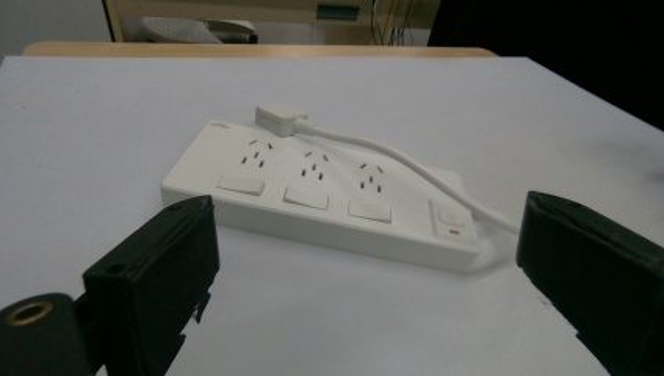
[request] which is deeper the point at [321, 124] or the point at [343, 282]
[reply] the point at [321, 124]
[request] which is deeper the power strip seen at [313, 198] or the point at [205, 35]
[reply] the point at [205, 35]
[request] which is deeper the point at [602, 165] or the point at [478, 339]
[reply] the point at [602, 165]
